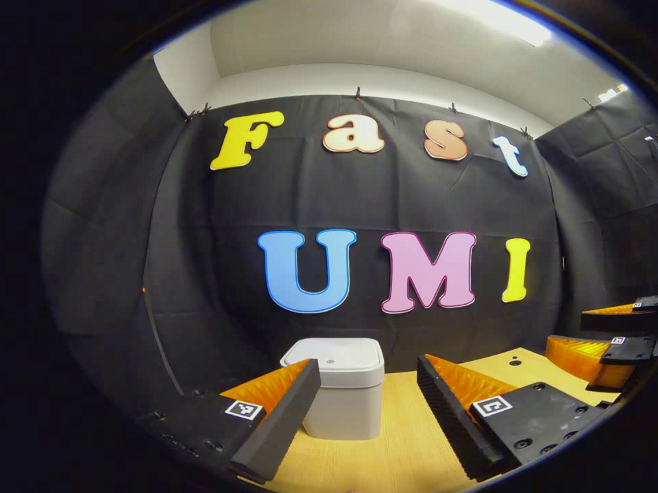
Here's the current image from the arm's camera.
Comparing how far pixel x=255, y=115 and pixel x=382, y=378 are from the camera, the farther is pixel x=255, y=115.
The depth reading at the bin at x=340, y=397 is 31.9 cm.
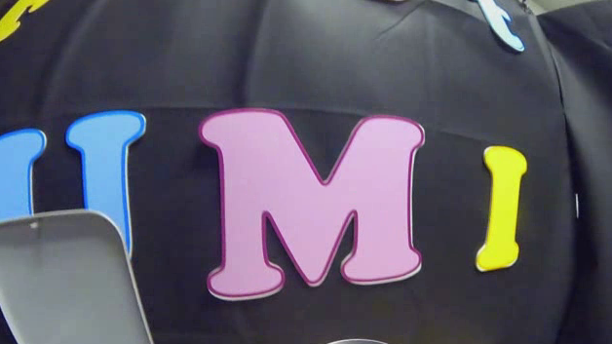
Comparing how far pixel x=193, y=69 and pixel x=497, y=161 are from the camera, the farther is pixel x=497, y=161.
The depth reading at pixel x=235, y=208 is 44.4 cm.
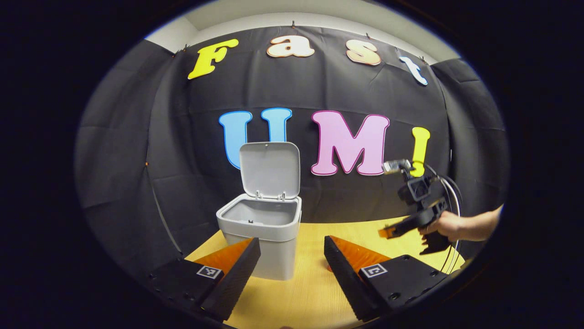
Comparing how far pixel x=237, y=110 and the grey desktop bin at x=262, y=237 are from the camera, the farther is pixel x=237, y=110.
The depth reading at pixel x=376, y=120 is 53.3 cm.
